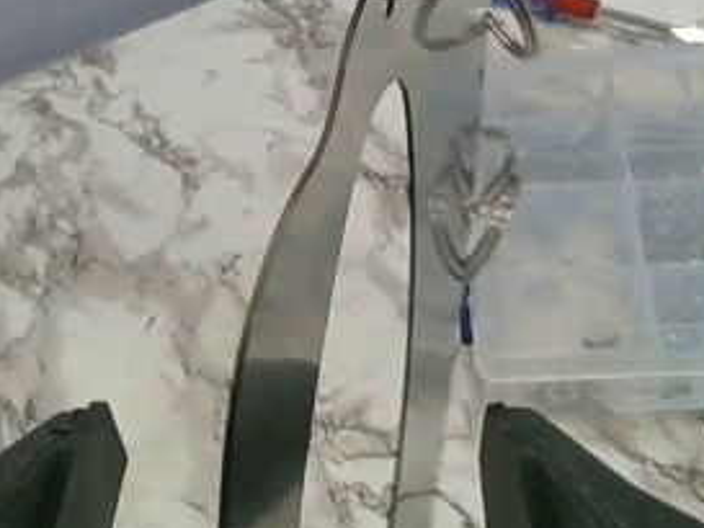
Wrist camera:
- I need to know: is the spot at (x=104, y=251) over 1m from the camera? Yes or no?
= No
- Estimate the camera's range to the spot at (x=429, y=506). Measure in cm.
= 37.6
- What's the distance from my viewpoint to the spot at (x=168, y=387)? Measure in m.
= 0.439
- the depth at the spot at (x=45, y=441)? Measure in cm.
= 12.7
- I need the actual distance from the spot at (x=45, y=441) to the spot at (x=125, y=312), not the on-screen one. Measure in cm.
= 35.6
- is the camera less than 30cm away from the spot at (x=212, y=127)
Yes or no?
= No
